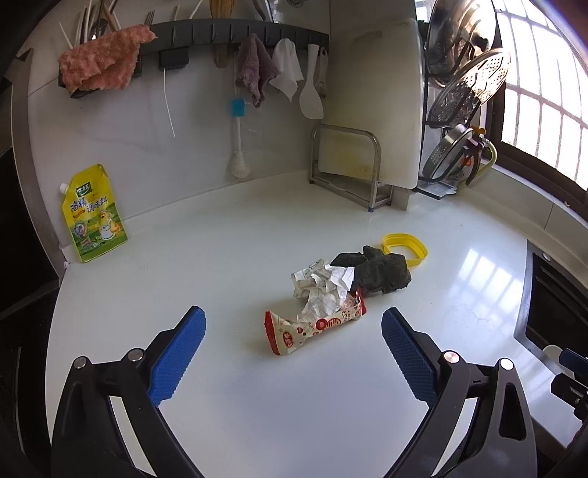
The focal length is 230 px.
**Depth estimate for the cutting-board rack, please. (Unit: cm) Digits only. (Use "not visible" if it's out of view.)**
40.9

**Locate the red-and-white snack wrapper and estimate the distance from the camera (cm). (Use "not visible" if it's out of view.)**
<316, 325>, 19.3 centimetres

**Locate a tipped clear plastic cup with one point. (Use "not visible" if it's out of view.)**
not visible

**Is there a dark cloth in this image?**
Yes

